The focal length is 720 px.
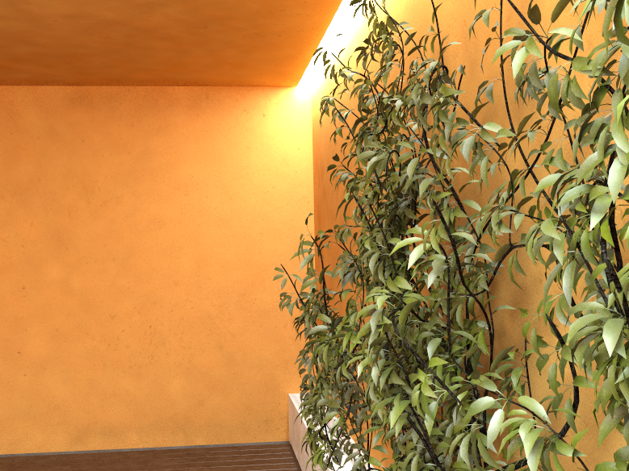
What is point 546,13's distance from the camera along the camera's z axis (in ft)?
6.22

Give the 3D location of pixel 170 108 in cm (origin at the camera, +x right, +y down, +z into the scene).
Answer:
(-120, -106, 593)

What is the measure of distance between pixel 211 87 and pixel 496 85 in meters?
4.09

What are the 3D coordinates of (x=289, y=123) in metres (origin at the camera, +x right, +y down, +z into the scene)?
(-0.21, -0.95, 6.07)

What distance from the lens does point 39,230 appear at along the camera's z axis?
576 cm

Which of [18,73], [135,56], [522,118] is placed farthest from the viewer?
[18,73]

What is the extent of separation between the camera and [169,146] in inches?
233

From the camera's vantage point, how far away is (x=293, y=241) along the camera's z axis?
6.06 metres

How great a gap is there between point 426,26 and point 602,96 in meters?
1.81

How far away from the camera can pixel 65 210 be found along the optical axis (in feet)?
19.0

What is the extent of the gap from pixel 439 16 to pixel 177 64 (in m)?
2.93

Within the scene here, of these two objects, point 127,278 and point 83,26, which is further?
point 127,278

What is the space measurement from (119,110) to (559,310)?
4.99 m

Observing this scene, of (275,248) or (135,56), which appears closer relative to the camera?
(135,56)

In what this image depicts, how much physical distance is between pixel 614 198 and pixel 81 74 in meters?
5.01

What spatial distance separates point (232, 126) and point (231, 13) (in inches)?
74.9

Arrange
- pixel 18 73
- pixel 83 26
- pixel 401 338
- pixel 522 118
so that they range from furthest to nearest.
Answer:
pixel 18 73, pixel 83 26, pixel 522 118, pixel 401 338

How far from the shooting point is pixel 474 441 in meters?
1.53

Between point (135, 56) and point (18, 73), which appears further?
point (18, 73)

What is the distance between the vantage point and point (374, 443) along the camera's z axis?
232cm

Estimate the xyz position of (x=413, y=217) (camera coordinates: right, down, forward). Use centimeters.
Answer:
(30, -6, 221)

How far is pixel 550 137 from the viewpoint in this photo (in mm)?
1882

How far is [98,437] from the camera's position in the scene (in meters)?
5.79
